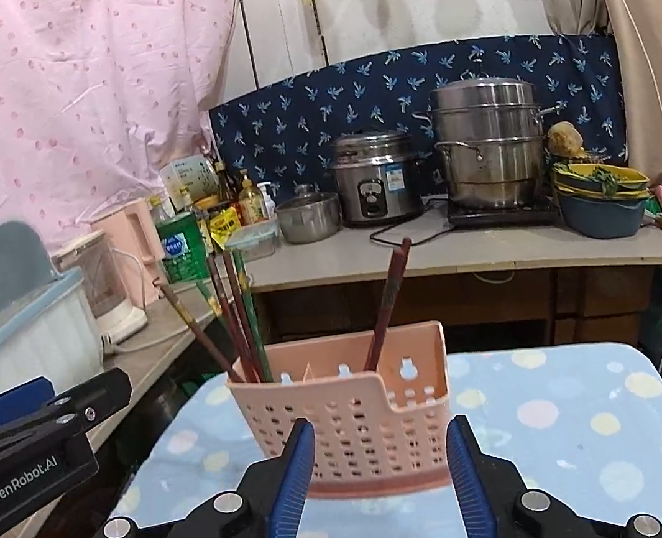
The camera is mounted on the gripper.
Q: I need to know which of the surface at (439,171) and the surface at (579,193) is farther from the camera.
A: The surface at (439,171)
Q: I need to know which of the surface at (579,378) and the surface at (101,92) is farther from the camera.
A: The surface at (101,92)
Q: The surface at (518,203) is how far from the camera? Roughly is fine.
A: Around 864 millimetres
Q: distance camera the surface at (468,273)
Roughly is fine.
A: Around 808 millimetres
